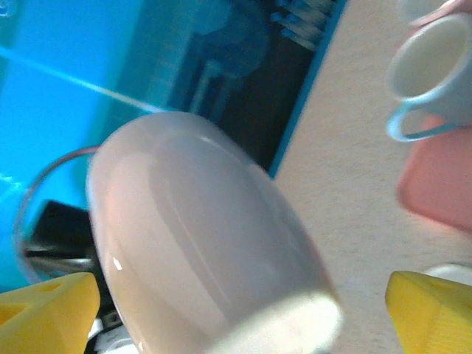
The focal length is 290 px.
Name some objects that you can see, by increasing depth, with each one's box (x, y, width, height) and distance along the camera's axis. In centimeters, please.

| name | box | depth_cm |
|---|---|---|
| light blue mug | [386, 13, 86, 129] | 28.8 |
| pink plastic tray | [397, 117, 75, 116] | 33.8 |

